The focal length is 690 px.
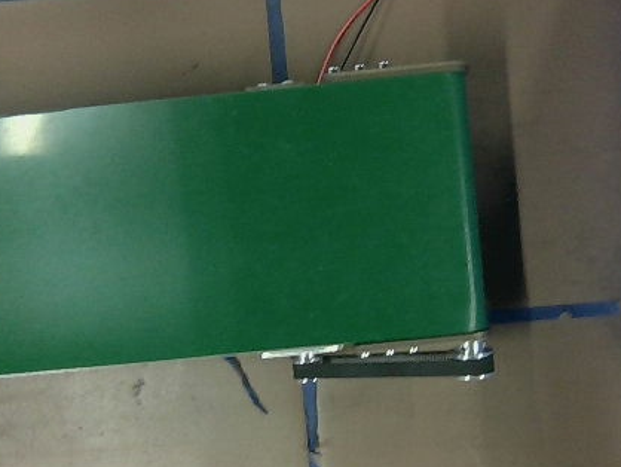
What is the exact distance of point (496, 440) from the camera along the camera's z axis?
46.4cm

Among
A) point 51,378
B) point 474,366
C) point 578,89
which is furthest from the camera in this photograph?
point 51,378

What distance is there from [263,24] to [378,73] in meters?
0.110

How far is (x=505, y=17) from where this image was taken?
0.451 m

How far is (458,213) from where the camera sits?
39.2 cm

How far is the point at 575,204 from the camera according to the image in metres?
0.453

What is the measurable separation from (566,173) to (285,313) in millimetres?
210

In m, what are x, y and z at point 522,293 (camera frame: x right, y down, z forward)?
(0.143, 0.041, 0.458)

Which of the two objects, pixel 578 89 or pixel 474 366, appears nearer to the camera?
pixel 474 366

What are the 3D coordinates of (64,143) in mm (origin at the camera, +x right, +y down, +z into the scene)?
(-139, -51, 408)

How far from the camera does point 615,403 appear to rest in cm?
45.7

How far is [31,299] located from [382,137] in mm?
224

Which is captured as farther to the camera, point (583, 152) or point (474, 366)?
point (583, 152)

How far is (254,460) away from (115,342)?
139 millimetres

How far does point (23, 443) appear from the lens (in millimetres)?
492

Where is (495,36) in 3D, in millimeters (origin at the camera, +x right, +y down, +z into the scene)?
(121, -129, 452)

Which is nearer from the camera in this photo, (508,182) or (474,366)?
(474,366)

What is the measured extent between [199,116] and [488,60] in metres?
0.192

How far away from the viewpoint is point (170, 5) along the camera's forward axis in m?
0.468

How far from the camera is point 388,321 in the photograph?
395mm

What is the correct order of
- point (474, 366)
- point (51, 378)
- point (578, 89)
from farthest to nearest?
point (51, 378) > point (578, 89) > point (474, 366)

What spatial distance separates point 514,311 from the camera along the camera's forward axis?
45.9 cm
